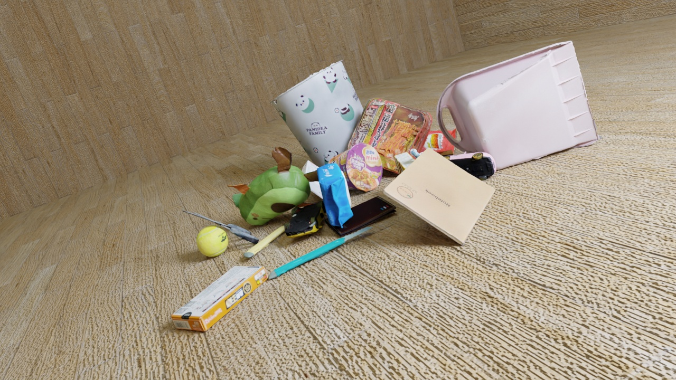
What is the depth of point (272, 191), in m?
1.018
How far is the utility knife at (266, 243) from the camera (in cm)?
99.1
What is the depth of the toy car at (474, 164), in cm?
98.1
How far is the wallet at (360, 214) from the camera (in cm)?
95.4
